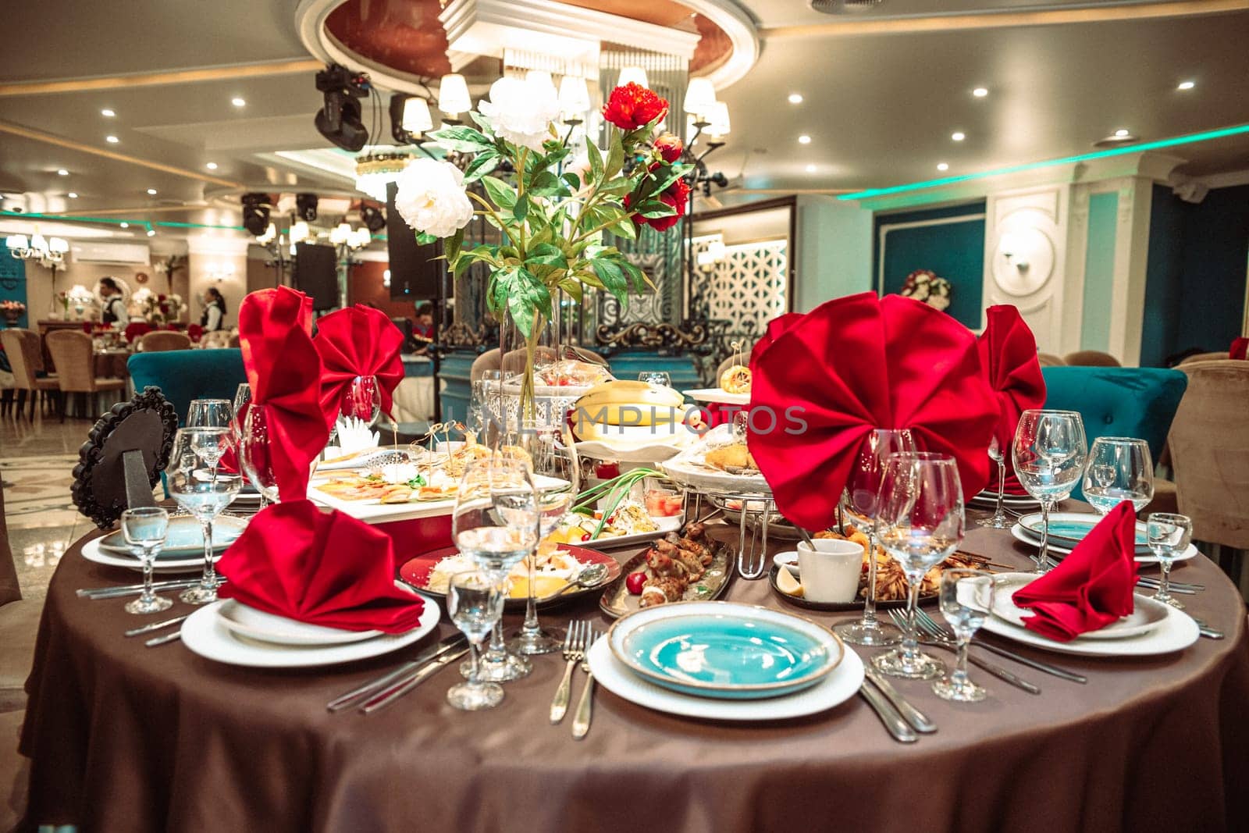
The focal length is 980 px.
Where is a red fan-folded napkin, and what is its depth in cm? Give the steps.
Pixel: (865, 395)
Edges: (752, 430), (980, 362)
Apparent span = sqrt((980 - 752)^2 + (430 - 362)^2) = 238 px
Physical span: about 29.3 cm
Distance from the camera = focal length * physical span / apparent span = 980 * 29.3 / 238 = 120.6 cm
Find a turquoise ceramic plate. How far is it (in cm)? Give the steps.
Pixel: (724, 649)
Edges: (610, 639), (840, 657)
Apparent span = sqrt((840 - 610)^2 + (657 - 639)^2) = 231 px
Physical span: about 24.1 cm
Distance from the camera = focal length * physical span / apparent span = 980 * 24.1 / 231 = 102.2 cm
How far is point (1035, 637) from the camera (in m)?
1.101
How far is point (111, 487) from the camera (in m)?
1.535
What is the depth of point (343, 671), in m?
1.008
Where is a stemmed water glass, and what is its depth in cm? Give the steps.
Pixel: (917, 539)
Edges: (907, 677), (924, 452)
Apparent span = sqrt((924 - 907)^2 + (677 - 452)^2) = 226 px
Physical span: about 23.9 cm
Distance from the camera = focal length * physical span / apparent span = 980 * 23.9 / 226 = 103.6 cm
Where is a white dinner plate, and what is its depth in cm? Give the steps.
Pixel: (726, 707)
Edges: (596, 680), (853, 695)
Apparent span = sqrt((853 - 596)^2 + (695 - 680)^2) = 257 px
Physical span: about 24.6 cm
Distance from the camera = focal length * physical span / apparent span = 980 * 24.6 / 257 = 93.8 cm
